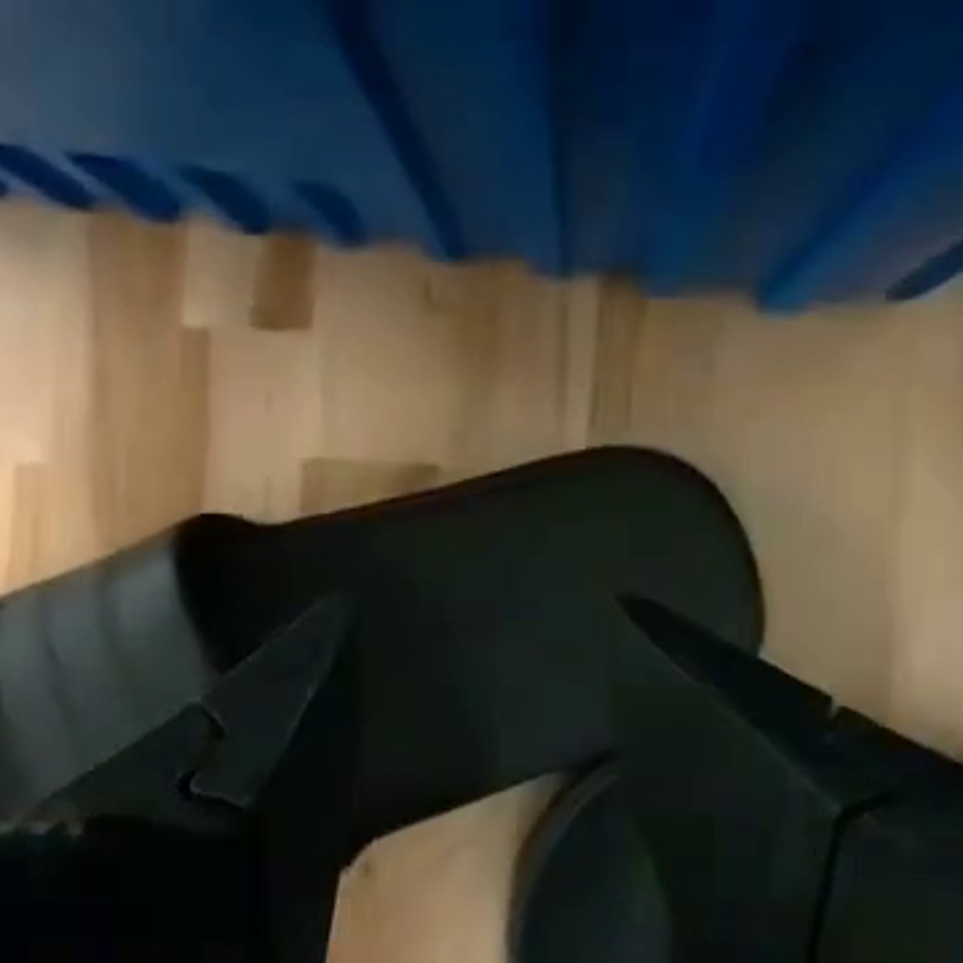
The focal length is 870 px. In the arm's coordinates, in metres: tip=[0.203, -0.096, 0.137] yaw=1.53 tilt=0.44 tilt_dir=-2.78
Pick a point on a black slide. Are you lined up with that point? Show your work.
Black slide: at (477, 571)
Where the gripper would land: (546, 581)
Gap right in the image ~ -0.019 m
Gap up in the image ~ 0.002 m
Image right, in the arm's axes = (cos(yaw), sin(yaw)) = (cos(1.53), sin(1.53)) = (0.041, 0.999)
Image up, in the arm's axes = (-sin(yaw), cos(yaw)) = (-0.999, 0.041)
Move = gap right * image right + gap up * image up = -0.019 * (0.041, 0.999) + 0.002 * (-0.999, 0.041) = (-0.003, -0.019) m
Goal = tip + move = (0.203, -0.096) + (-0.003, -0.019) = (0.200, -0.115) m
Length of the move = sqrt((-0.003)**2 + (-0.019)**2) = 0.019 m
Lined up (within 0.02 m)? 0.019 < 0.02, so yes
